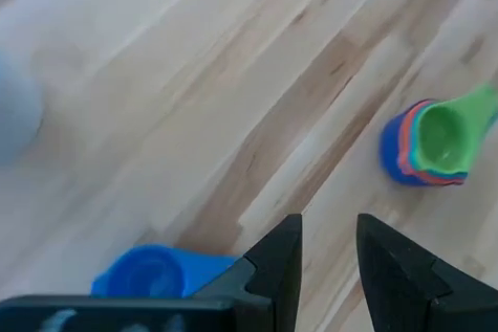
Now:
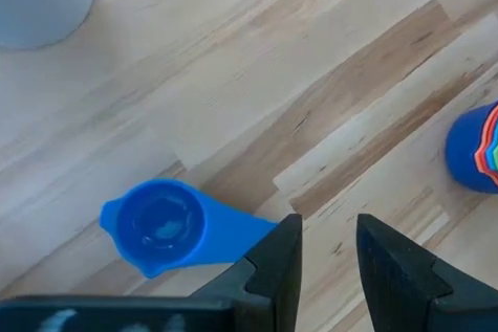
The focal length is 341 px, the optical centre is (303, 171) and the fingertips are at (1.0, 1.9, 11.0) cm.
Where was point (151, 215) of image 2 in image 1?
[138, 279]
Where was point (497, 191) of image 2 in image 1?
[428, 185]
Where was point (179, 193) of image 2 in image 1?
[157, 254]
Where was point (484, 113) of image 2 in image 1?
[399, 122]
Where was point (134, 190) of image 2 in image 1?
[118, 261]
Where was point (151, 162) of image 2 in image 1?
[126, 234]
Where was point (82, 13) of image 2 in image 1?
[35, 127]
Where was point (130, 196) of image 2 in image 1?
[115, 268]
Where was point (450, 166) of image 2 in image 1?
[388, 169]
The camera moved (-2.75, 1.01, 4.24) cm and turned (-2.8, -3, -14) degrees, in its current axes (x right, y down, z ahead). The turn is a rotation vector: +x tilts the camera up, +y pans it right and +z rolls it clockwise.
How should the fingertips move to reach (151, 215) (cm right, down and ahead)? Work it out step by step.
Same point in image 1: (138, 279)
Lens distortion: small
Without the rotation = (138, 279) rotated by (2.8, 3, 14) degrees = (143, 219)
Disparity in x = 143 − 151 = -8 px, too small to triangulate
Depth ≈ 24.1 cm
Right of the camera = (x − centre x) × depth ÷ focal length = (151 − 303) × 24.1 ÷ 341 = -10.7 cm
Down from the camera = (y − centre y) × depth ÷ focal length = (215 − 171) × 24.1 ÷ 341 = 3.1 cm
Offset = (right, down, depth) − fingertips = (-10.7, 3.1, 24.1) − (1.0, 1.9, 11.0) = (-11.7, 1.2, 13.1) cm
Is that point where the fingertips would close? no
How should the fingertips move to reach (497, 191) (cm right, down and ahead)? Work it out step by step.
Same point in image 1: (428, 185)
Lens distortion: small
Without the rotation = (428, 185) rotated by (2.8, 3, 14) degrees = (443, 201)
Disparity in x = 443 − 497 = -54 px
Pixels from centre = 443 − 303 = 140 px
Depth = (focal length × move right − pixels from centre × move ahead) ÷ disparity = (341 × (-2.75) − 140 × 4.24) ÷ (-54) = (-937.75 − 593.6) ÷ (-54) = -1531.35 ÷ (-54) = 28.4 cm
Right of the camera ≈ 16.4 cm
Down from the camera ≈ 1.7 cm
Offset = (right, down, depth) − fingertips = (16.4, 1.7, 28.4) − (1.0, 1.9, 11.0) = (15.4, -0.2, 17.4) cm
Is that point where the fingertips would close? no
